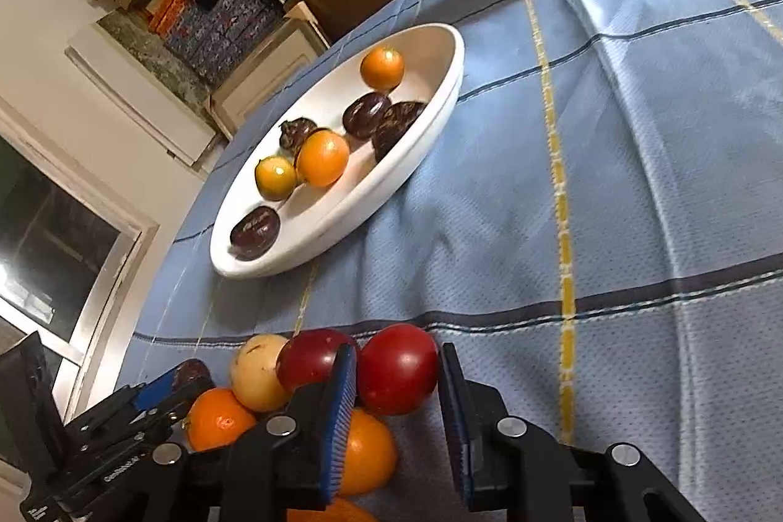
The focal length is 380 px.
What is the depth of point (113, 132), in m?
1.103
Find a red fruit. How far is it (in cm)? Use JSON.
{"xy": [307, 355], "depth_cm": 14.7}
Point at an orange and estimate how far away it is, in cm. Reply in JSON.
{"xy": [372, 455], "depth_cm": 11.4}
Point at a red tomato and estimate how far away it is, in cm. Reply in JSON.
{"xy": [396, 363], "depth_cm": 11.4}
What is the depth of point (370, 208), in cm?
19.5
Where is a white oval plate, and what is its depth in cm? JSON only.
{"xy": [355, 201], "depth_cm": 18.0}
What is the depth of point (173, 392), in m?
0.228
